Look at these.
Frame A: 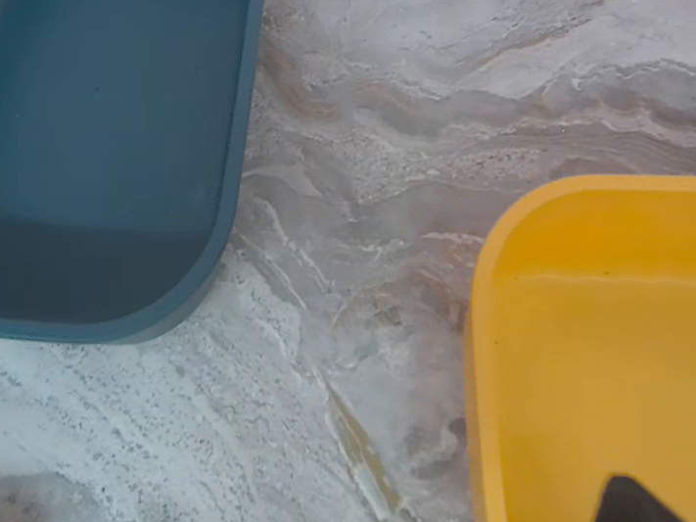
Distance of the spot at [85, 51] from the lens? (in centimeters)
30.7cm
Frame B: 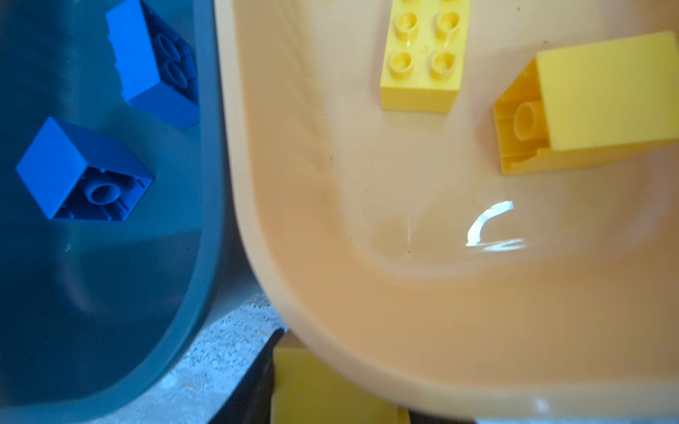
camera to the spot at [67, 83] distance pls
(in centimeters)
15.7cm
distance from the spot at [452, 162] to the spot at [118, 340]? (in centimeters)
16.4cm
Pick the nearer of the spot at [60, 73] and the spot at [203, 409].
the spot at [203, 409]
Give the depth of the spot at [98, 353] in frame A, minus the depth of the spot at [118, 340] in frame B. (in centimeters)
17.1cm
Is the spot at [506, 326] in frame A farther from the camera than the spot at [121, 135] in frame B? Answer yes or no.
yes
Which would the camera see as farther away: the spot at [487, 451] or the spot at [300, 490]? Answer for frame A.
the spot at [300, 490]
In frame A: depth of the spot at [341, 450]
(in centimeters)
27.3cm
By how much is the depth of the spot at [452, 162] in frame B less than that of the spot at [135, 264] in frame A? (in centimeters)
16.9cm
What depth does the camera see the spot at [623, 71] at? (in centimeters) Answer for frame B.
7.3cm
